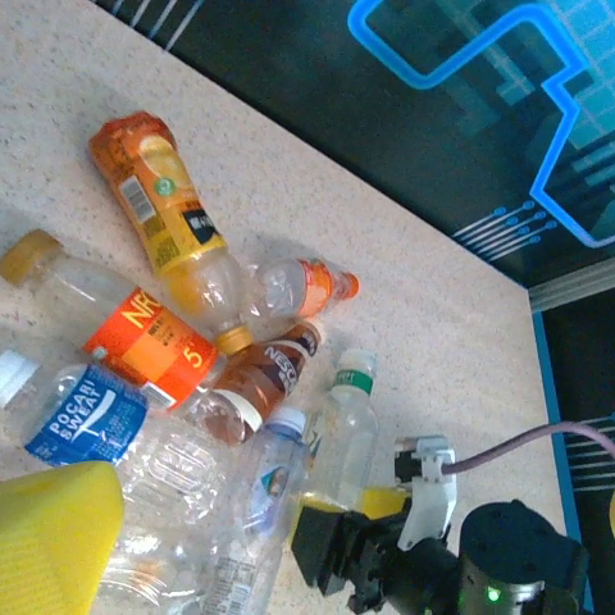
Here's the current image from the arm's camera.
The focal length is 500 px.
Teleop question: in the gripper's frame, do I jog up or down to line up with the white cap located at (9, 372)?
down
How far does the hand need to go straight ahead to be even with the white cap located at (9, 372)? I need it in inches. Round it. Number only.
7
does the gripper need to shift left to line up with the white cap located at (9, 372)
yep
